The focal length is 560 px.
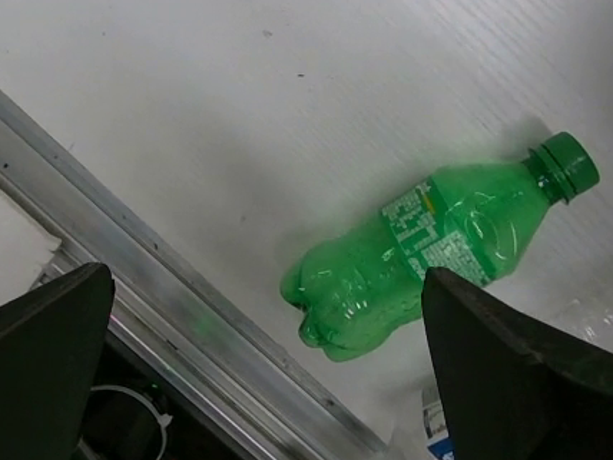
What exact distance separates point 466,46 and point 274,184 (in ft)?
0.41

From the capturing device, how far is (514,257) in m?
0.27

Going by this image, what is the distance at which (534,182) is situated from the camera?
0.865 feet

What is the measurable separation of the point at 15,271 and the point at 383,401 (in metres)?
0.25

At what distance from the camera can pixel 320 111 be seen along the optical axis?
0.999 ft

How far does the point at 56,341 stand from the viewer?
0.11 metres

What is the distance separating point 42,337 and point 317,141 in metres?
0.22

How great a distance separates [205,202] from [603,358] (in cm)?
26.5

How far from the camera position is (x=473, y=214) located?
0.26 metres

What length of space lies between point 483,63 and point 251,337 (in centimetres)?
21.0

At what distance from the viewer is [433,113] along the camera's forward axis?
297 millimetres

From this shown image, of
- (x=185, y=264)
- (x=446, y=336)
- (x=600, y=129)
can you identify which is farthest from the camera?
(x=185, y=264)

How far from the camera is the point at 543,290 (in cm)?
31.7

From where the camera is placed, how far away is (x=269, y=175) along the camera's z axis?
1.046 feet

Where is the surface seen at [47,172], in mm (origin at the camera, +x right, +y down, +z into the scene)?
(-166, -37, 354)

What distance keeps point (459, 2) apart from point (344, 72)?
6.6cm

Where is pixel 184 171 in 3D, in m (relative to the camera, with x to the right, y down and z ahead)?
(-0.071, -0.034, 0.325)

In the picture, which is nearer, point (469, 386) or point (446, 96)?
point (469, 386)

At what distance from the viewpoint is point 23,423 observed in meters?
0.10

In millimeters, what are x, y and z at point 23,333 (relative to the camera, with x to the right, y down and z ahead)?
(-51, 19, 99)

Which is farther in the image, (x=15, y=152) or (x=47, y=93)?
(x=15, y=152)

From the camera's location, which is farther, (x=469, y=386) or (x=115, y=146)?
(x=115, y=146)

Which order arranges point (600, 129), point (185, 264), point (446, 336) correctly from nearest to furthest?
point (446, 336) → point (600, 129) → point (185, 264)
